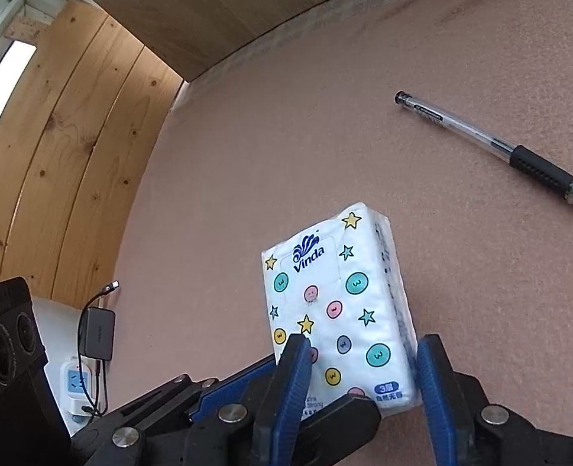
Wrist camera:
Tell me the distance between the pen at (520,159) and the spot at pixel (533,201). Use a full sentence.

The pen at (520,159) and the spot at pixel (533,201) are 1.9 cm apart.

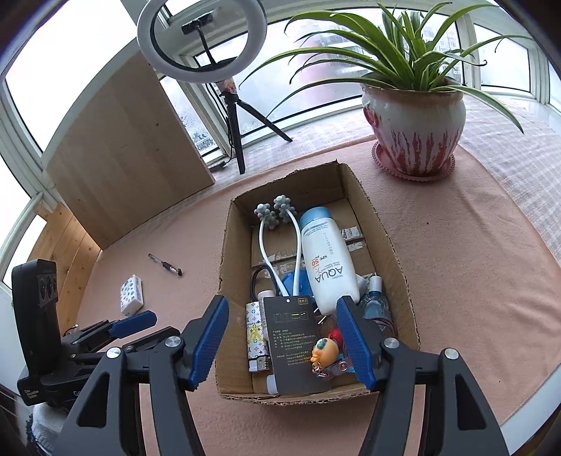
Tell me the distance between the spot at pixel (246,391) and the black card at (295,346). Use a full sentence.

The spot at pixel (246,391) and the black card at (295,346) are 7.5 cm apart.

